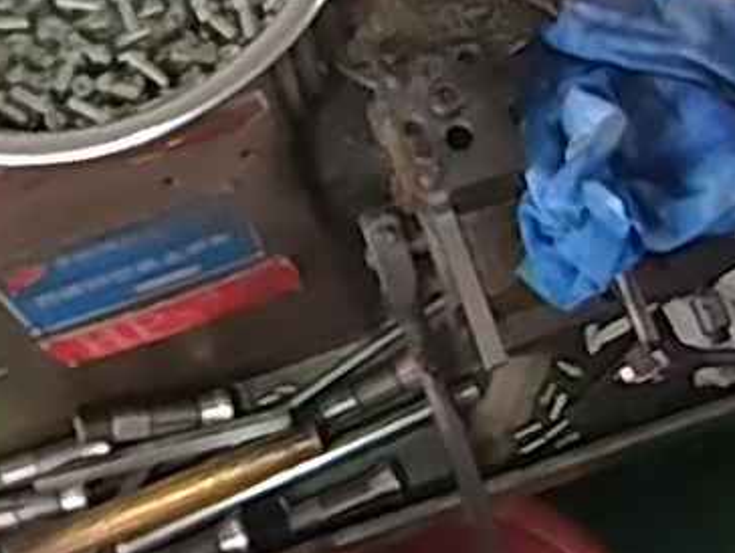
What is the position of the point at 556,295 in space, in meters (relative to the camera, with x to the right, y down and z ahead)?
(0.066, 0.007, 0.445)

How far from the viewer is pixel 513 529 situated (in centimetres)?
94.9

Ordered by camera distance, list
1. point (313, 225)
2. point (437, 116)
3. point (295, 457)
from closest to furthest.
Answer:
point (437, 116)
point (313, 225)
point (295, 457)

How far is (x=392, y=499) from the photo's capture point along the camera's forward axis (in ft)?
2.08

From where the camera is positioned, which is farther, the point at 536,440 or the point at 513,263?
the point at 536,440

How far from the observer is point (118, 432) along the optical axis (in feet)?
2.11

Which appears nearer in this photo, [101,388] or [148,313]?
[148,313]

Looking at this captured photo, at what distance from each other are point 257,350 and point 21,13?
11.15 inches

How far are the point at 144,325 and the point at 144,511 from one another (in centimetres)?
12.4

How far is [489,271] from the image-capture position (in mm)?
464

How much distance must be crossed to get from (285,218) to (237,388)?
18.3cm

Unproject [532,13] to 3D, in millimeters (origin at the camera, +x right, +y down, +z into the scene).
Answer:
(68, -109, 529)

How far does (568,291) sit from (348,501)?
23.6 centimetres

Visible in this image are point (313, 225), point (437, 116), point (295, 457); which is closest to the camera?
point (437, 116)

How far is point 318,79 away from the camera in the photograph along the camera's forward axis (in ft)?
1.56

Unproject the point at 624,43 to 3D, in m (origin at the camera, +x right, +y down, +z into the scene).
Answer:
(0.090, -0.082, 0.446)

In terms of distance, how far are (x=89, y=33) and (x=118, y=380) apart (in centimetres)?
27.5

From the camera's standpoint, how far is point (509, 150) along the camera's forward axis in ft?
1.44

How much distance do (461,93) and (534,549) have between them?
57.3 cm

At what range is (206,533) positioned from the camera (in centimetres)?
64.3

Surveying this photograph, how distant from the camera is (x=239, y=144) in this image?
468 millimetres

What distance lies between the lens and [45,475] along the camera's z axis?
0.66 metres

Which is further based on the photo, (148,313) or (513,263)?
(148,313)
